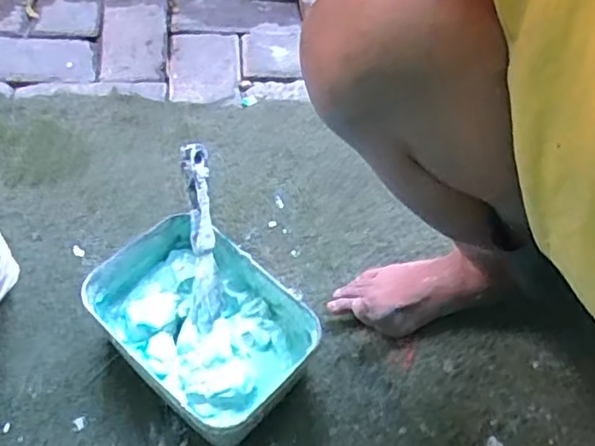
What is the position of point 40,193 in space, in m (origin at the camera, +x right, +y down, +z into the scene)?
(-0.300, -0.035, 0.712)

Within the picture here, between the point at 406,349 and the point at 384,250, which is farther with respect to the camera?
the point at 384,250

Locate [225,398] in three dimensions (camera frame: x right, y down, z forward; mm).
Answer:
(-62, 154, 533)

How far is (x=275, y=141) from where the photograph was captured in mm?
781

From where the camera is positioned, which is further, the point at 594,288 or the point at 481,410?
the point at 481,410

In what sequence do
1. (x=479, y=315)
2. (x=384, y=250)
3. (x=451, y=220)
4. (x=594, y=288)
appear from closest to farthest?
(x=594, y=288) < (x=451, y=220) < (x=479, y=315) < (x=384, y=250)

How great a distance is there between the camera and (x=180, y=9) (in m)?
0.965

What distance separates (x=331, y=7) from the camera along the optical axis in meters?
0.318

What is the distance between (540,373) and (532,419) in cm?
4.9

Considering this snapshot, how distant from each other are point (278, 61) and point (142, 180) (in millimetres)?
295

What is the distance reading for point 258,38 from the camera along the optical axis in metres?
0.927

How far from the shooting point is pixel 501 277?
0.605 metres

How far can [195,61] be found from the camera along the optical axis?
89.6 centimetres

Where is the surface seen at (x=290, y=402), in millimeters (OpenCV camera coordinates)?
(-7, 170, 576)

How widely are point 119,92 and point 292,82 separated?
24.2cm

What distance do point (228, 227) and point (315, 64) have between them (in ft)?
1.261

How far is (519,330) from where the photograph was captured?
2.035 feet

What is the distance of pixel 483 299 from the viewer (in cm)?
61.2

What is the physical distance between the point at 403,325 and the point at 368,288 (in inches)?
2.03

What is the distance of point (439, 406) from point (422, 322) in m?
0.082

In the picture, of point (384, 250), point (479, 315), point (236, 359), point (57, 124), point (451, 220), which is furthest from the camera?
point (57, 124)

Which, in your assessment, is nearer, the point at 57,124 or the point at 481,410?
the point at 481,410

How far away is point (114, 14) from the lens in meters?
0.949
